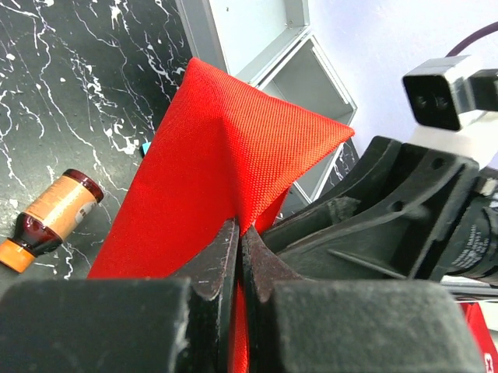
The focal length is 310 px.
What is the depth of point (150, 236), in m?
0.167
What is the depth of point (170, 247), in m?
0.162
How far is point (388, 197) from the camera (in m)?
0.179
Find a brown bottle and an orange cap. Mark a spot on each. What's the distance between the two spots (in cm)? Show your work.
Brown bottle: at (50, 217), depth: about 26.8 cm
Orange cap: at (14, 256), depth: about 25.3 cm
Difference in the image plane: about 3.8 cm
Depth difference = 26.8 - 25.3 = 1.5 cm
Distance = sqrt(difference in the image plane^2 + depth difference^2) = sqrt(3.8^2 + 1.5^2) = 4.1 cm
